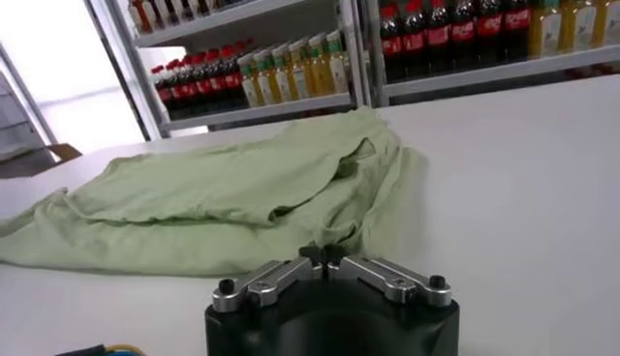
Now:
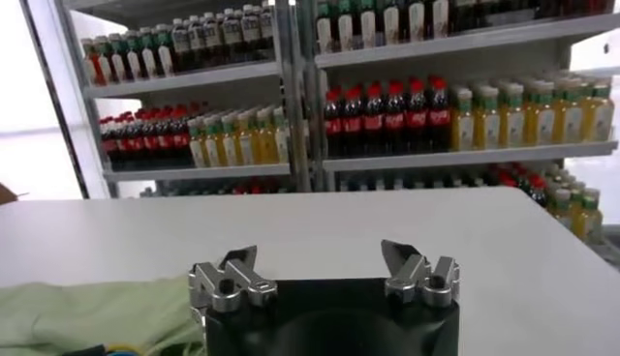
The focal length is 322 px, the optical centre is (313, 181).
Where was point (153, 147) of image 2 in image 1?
[206, 91]
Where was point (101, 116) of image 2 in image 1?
[149, 67]
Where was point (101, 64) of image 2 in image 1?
[145, 9]
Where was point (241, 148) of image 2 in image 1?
[295, 82]
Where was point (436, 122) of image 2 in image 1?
[513, 26]
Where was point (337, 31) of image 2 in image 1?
out of view
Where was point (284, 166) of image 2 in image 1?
[341, 96]
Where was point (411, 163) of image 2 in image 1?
[482, 77]
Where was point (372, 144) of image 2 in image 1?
[437, 62]
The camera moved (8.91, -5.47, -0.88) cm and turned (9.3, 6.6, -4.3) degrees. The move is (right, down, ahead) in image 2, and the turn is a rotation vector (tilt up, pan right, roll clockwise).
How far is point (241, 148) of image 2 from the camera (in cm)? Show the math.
Same point in image 1: (295, 82)
Lens distortion: small
With the camera's turn undone = (295, 82) rotated by (-9.3, -6.6, 4.3) degrees = (264, 134)
Disparity in x = 264 - 241 = 23 px
Pixels from centre = 264 - 313 = -49 px
Depth = (focal length * move right - pixels from centre * move ahead) / disparity = (322 * 8.91 - (-49) * (-0.88)) / 23 = (2869.02 - 43.12) / 23 = 2825.9 / 23 = 122.9 cm
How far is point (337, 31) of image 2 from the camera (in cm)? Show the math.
Same point in image 1: out of view, so can't triangulate
Depth ~ 107.8 cm
